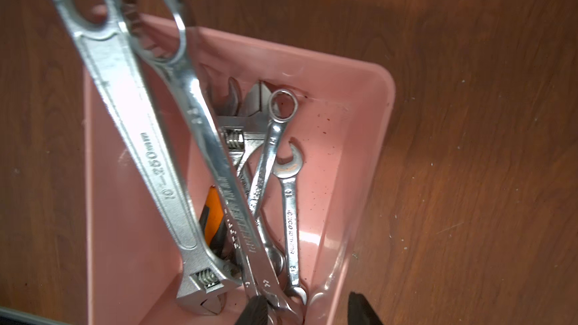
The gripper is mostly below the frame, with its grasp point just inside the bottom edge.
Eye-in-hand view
Image vertical correction to aim the gripper at the long wrench @ (x=103, y=46): Up.
the long wrench @ (x=103, y=46) side relative to gripper (left/right): Left.
the long wrench @ (x=103, y=46) forward separation from the fingertips along the tool axis: 6 cm.
